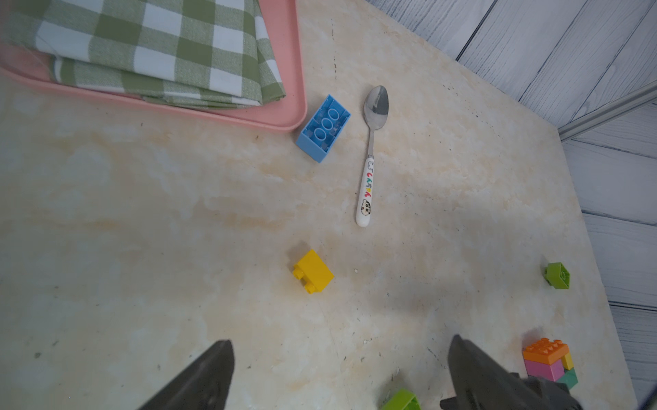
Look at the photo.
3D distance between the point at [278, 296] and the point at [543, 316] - 45.1 cm
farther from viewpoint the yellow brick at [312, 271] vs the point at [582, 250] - the point at [582, 250]
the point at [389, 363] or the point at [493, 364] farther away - the point at [389, 363]
